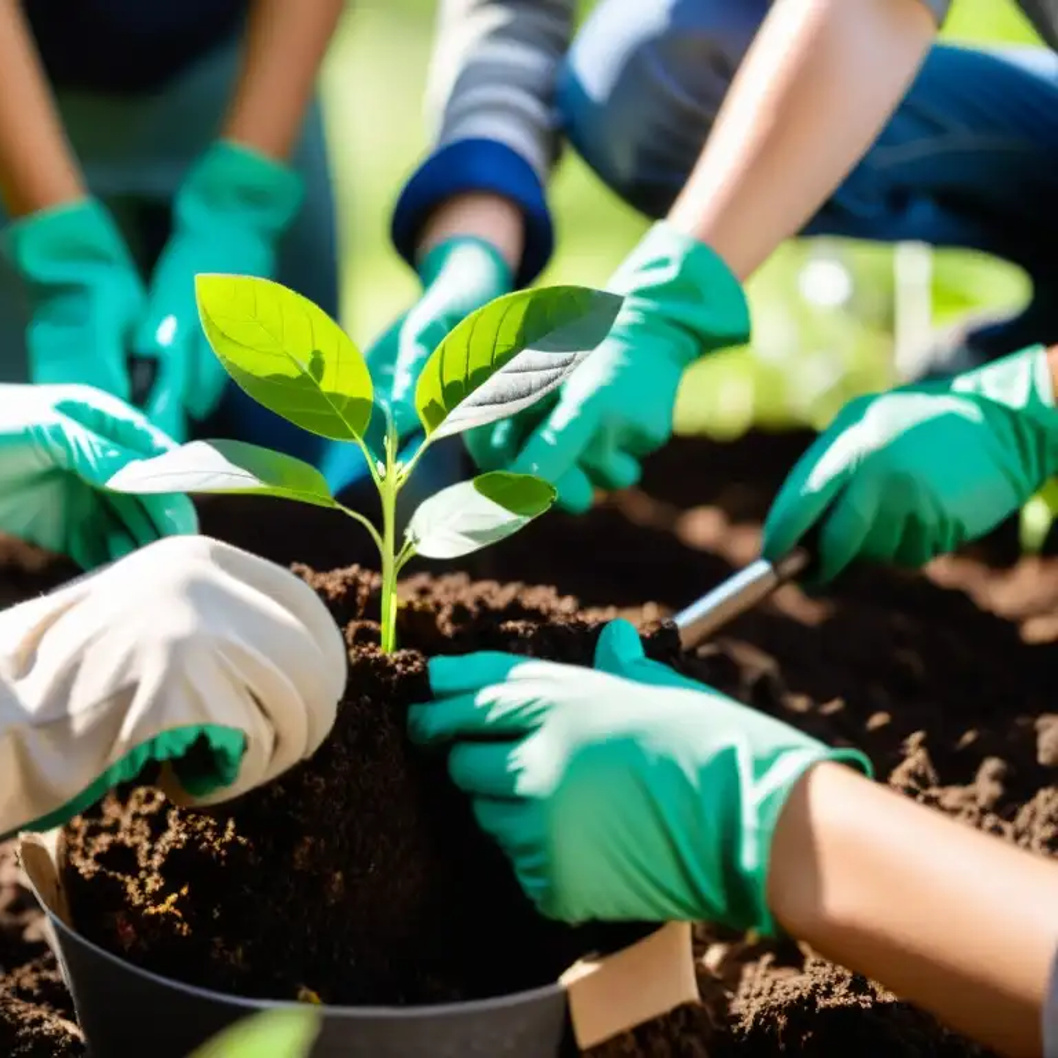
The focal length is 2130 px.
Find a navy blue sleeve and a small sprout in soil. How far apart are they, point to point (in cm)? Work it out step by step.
Navy blue sleeve: at (473, 178), depth: about 133.0 cm
Small sprout in soil: at (345, 409), depth: about 94.6 cm
Difference across the image: about 18.3 cm
Depth difference = 133.0 - 94.6 = 38.4 cm
Distance = sqrt(difference across the image^2 + depth difference^2) = sqrt(18.3^2 + 38.4^2) = 42.5 cm
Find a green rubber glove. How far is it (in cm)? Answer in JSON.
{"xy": [621, 781], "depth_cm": 89.0}
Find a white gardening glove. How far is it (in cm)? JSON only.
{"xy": [128, 685], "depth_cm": 86.9}
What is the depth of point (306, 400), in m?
0.946
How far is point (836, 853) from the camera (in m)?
0.847
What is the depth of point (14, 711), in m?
0.871
